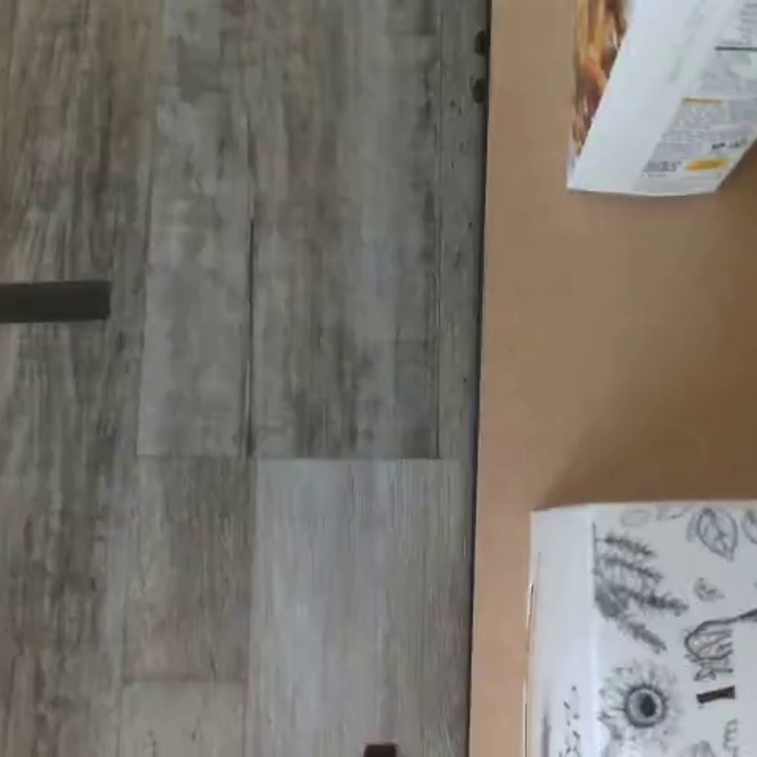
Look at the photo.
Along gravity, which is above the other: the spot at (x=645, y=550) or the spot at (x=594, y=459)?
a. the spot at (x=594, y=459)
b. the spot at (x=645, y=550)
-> b
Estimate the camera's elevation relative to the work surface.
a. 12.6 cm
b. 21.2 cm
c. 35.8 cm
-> c
